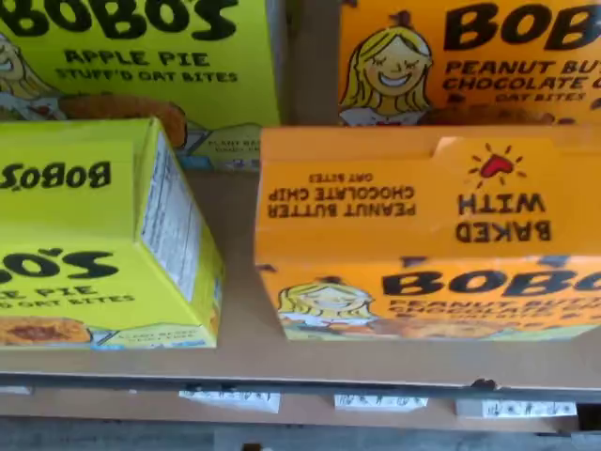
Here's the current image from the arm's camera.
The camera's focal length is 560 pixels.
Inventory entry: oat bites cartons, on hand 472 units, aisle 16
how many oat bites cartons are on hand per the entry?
472 units
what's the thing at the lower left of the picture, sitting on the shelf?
a box of apple pie oat bites
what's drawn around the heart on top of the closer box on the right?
Short lines radiate out from the heart like rays.
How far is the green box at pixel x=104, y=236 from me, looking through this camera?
about 18.0 cm
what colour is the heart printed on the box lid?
The heart is red.
